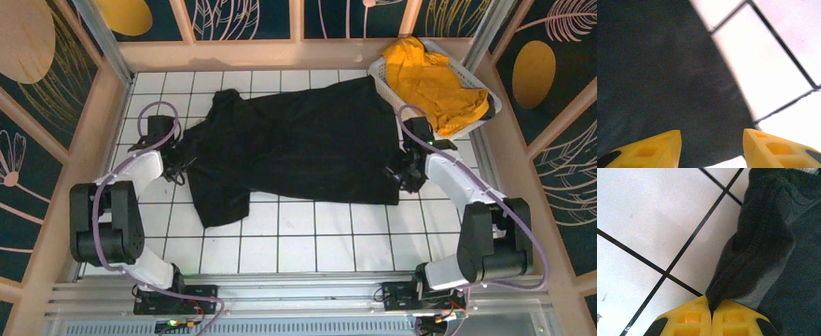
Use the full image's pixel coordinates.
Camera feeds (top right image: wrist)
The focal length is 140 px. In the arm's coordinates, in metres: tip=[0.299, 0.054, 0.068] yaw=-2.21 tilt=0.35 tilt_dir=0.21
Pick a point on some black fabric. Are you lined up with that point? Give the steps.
Black fabric: at (667, 70)
Spot straight below the gripper: (725, 104)
Offset right in the picture: about -0.065 m
Offset up in the picture: about 0.037 m
Picture right, in the arm's axes = (cos(yaw), sin(yaw)) = (cos(-2.21), sin(-2.21)) = (-0.597, -0.803)
Picture up, in the arm's axes = (-sin(yaw), cos(yaw)) = (0.803, -0.597)
Move = offset right * picture right + offset up * picture up = -0.065 * (-0.597, -0.803) + 0.037 * (0.803, -0.597) = (0.069, 0.030) m
New position = tip + move = (0.299, 0.054) + (0.069, 0.030) = (0.368, 0.084) m
Distance to move = sqrt(0.069^2 + 0.030^2) = 0.075 m
Lined up (within 0.02 m)? 0.075 >= 0.02, so no
